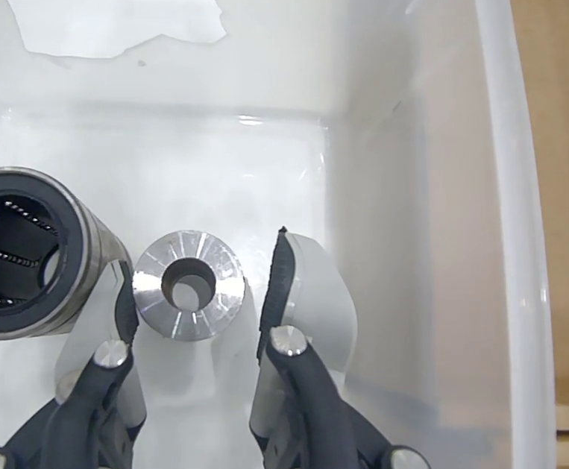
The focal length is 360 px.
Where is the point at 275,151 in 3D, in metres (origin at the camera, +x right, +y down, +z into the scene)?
(-0.006, -0.043, 0.192)

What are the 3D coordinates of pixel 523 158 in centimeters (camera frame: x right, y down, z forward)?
(5.8, -1.8, 9.7)

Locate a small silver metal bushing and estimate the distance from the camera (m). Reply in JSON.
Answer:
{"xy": [208, 310], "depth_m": 0.116}

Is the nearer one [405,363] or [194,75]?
[405,363]

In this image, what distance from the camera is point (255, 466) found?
156 millimetres

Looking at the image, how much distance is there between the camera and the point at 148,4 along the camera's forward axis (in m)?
0.124

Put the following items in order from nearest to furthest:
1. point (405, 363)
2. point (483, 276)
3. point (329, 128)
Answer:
point (483, 276) < point (405, 363) < point (329, 128)

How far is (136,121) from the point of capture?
18.0 cm

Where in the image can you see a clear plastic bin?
(508, 180)

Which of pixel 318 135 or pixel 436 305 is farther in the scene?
pixel 318 135

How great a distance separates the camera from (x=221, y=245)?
0.124m

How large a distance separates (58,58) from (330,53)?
117 millimetres

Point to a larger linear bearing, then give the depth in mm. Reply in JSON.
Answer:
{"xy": [3, 251], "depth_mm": 109}

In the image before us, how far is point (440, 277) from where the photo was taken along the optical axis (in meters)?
0.115

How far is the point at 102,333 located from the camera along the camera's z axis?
0.088 metres

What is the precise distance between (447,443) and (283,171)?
0.446 feet

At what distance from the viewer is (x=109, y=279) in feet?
0.337

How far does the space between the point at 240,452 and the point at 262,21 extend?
182 mm

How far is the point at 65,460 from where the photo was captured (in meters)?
0.055

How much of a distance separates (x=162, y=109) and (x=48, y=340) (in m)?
0.129
